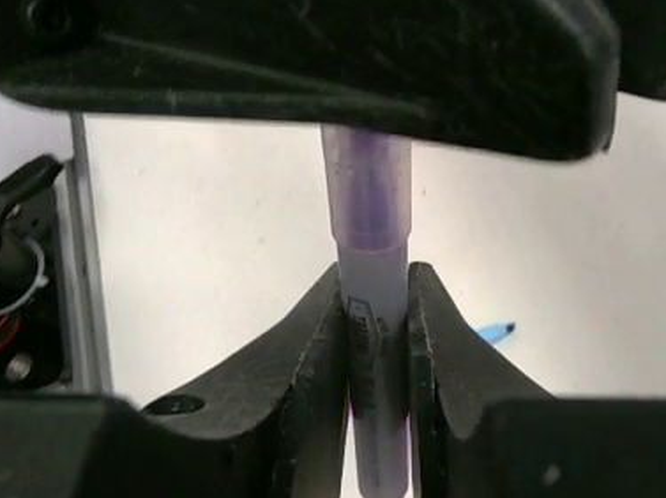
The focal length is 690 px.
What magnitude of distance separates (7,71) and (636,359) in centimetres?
42.0

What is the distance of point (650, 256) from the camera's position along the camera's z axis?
1.487 ft

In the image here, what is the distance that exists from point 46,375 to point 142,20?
1.658ft

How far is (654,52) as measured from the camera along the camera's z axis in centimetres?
6.9

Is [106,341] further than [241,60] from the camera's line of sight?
Yes

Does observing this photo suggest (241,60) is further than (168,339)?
No

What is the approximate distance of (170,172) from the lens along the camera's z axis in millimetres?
609

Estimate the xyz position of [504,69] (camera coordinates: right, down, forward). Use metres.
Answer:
(0.015, -0.016, 0.060)

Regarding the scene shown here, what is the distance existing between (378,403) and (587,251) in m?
0.385

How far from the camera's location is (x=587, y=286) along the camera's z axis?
0.457 m

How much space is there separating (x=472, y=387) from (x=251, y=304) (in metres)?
0.454

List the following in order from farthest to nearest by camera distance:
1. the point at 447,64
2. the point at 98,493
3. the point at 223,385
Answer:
the point at 223,385, the point at 447,64, the point at 98,493

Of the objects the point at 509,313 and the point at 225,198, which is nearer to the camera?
the point at 509,313

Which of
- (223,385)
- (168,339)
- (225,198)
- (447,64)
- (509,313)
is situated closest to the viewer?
(447,64)

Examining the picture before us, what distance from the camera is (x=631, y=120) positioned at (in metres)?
0.501

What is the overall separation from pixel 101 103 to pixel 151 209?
1.690ft

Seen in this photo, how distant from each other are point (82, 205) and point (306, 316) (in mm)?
550

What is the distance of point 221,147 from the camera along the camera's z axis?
1.985 ft

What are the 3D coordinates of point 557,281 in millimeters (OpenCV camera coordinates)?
(155, 23, 466)

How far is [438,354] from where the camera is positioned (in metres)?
0.094

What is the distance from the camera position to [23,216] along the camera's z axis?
2.050 feet

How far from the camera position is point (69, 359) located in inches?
21.44

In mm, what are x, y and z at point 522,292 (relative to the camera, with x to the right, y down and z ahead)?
(131, 30, 470)
